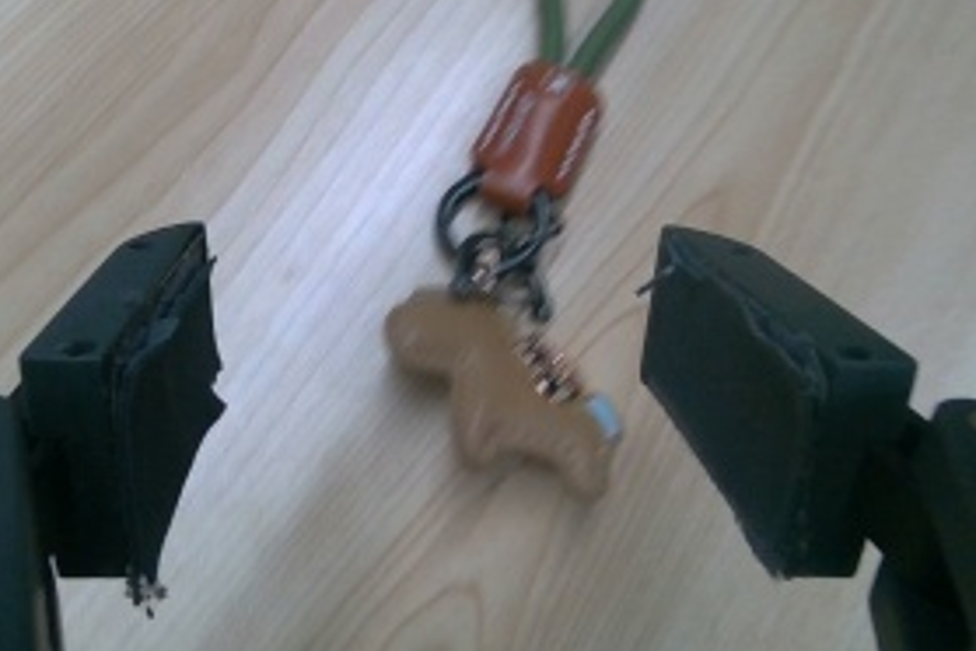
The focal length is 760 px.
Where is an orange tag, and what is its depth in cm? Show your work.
Pixel: (536, 138)
Edge pixels: (490, 116), (583, 163)
Span in the image = √((583 - 490)² + (163 - 116)²) = 104 px
True span ≈ 2.6 cm
Distance from the camera = focal length · true span / span in the image = 760 · 2.6 / 104 = 19.0 cm
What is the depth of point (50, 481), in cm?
7.5
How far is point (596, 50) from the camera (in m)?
0.202
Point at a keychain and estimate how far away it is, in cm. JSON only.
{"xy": [526, 411], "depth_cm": 16.0}
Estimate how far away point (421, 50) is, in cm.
21.0
